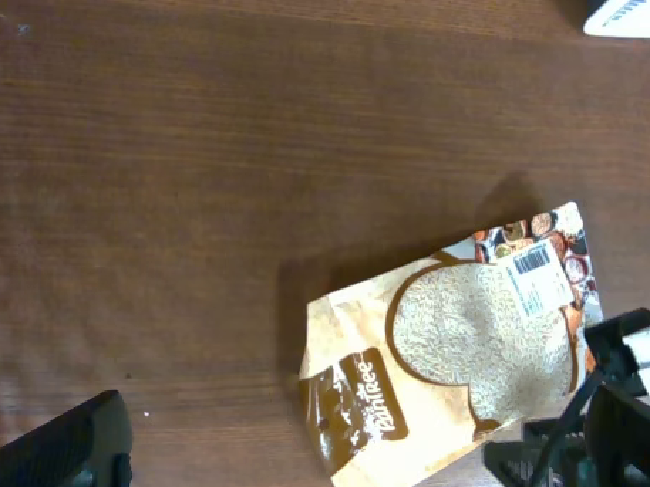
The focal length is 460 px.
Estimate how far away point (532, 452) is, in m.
0.272
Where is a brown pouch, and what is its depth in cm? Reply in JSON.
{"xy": [396, 422], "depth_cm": 31.7}
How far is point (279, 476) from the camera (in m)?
0.330
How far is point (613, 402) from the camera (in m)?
0.088
